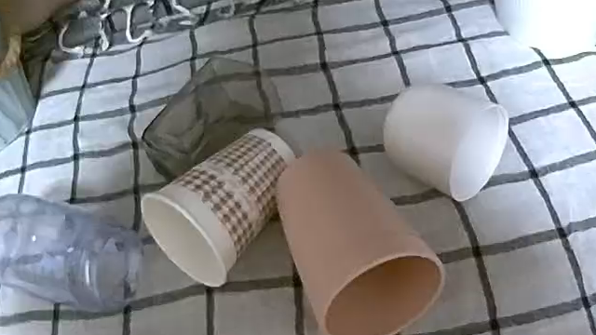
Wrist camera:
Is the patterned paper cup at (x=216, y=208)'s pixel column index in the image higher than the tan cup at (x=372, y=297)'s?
No

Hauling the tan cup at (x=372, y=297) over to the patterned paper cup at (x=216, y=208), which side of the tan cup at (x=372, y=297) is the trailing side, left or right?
Right

